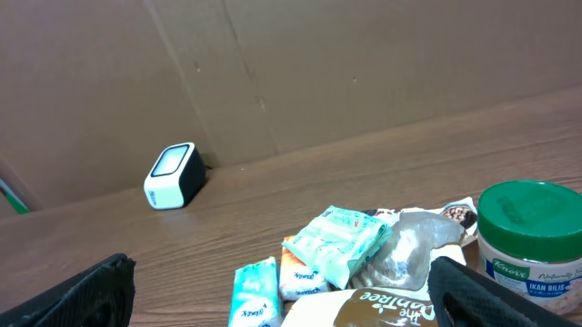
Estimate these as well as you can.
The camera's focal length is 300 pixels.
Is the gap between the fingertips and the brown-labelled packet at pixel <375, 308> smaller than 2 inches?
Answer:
no
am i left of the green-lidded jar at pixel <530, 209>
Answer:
yes
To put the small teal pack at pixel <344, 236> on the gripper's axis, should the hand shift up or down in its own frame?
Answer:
down
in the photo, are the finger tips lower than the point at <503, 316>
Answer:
no
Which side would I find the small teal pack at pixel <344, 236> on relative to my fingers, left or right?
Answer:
right
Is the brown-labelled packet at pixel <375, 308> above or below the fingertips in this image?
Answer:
below
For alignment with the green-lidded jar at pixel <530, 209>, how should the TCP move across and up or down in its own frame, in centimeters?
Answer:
right by 17.4, then down by 4.7
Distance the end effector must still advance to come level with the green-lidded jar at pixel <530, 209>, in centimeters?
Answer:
10.7
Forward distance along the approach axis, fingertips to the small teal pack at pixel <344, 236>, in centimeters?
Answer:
16.4
